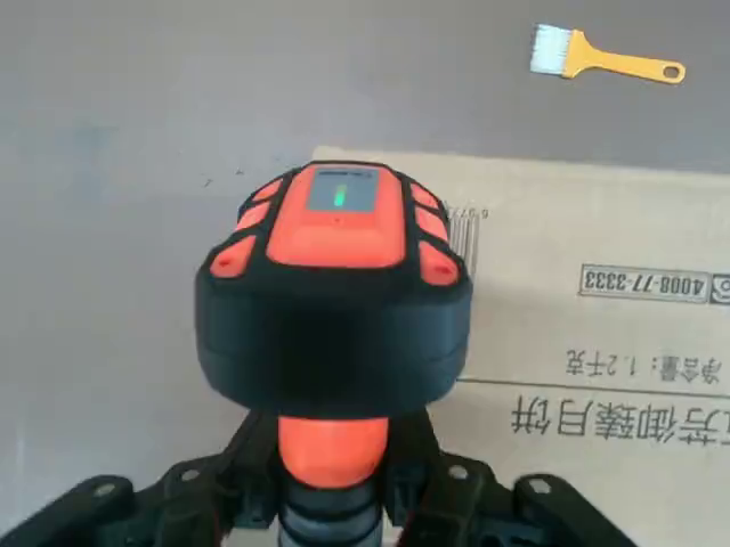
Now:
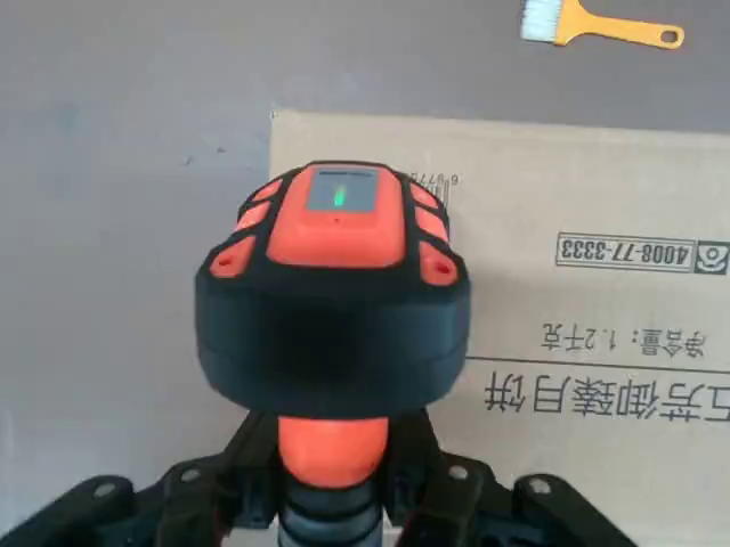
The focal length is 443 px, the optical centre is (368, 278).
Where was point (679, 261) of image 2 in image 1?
[695, 292]
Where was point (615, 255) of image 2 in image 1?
[635, 286]
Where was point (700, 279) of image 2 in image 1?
[716, 310]
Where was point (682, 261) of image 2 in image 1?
[698, 292]
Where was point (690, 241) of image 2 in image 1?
[705, 273]
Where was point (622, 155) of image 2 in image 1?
[641, 193]
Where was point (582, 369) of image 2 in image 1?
[604, 394]
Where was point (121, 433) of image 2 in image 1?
[132, 450]
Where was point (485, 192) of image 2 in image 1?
[513, 225]
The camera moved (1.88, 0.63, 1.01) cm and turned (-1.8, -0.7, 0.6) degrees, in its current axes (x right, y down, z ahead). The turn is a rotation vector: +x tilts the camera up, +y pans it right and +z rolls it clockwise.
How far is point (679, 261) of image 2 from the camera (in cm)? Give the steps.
Same point in image 1: (695, 292)
Lens distortion: small
Without the rotation = (695, 292) rotated by (1.8, 0.7, -0.6) degrees = (703, 275)
Disparity in x = 703 - 679 = 24 px
Pixels from centre = 703 - 368 = 335 px
Depth = (focal length · move right - pixels from centre · move ahead) / disparity = (443 · 1.88 - 335 · 1.01) / 24 = (832.84 - 338.35) / 24 = 494.49 / 24 = 20.6 cm
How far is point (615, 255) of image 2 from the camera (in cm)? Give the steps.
Same point in image 1: (635, 286)
Lens distortion: small
Without the rotation = (635, 286) rotated by (1.8, 0.7, -0.6) degrees = (642, 269)
Disparity in x = 642 - 615 = 27 px
Pixels from centre = 642 - 368 = 274 px
Depth = (focal length · move right - pixels from centre · move ahead) / disparity = (443 · 1.88 - 274 · 1.01) / 27 = (832.84 - 276.74) / 27 = 556.1 / 27 = 20.6 cm
